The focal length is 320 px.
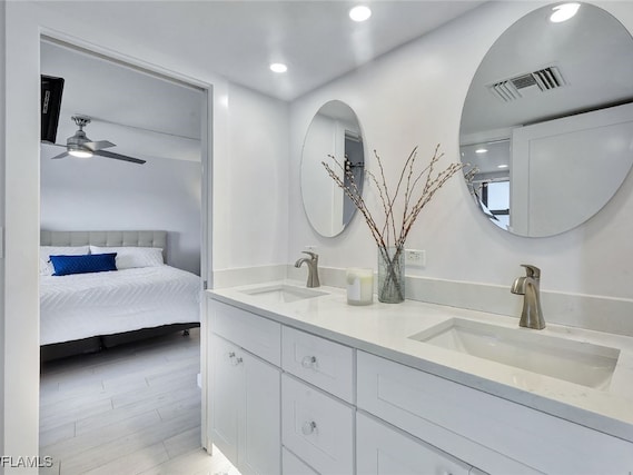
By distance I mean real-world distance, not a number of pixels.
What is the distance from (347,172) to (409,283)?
0.74 metres

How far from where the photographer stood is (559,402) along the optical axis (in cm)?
63

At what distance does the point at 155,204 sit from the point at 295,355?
500 cm

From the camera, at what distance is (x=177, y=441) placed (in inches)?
77.3

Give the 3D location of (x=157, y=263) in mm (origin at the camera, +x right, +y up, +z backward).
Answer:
(-2356, -382, -4922)

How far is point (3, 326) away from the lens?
53.0 inches

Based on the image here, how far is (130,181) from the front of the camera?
5243mm

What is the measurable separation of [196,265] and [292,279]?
392 centimetres

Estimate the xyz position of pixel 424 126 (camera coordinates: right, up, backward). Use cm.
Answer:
(53, 54, -153)

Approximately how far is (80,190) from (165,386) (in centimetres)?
367

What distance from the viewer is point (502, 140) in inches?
50.8

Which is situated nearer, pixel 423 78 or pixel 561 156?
pixel 561 156

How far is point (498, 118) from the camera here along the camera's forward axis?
1.29 metres

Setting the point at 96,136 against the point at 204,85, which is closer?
the point at 204,85

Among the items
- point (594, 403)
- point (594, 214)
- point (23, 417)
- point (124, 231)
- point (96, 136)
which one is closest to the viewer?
point (594, 403)

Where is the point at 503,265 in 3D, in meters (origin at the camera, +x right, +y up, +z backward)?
(0.76, -0.11, -1.27)

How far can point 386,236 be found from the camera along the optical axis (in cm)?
170

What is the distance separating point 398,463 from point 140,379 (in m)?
2.59

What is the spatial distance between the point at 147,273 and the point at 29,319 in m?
2.84

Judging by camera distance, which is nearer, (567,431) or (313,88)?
(567,431)

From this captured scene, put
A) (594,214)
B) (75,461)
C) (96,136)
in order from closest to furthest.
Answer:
1. (594,214)
2. (75,461)
3. (96,136)

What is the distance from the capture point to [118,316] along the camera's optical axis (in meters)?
3.29

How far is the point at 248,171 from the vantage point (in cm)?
211
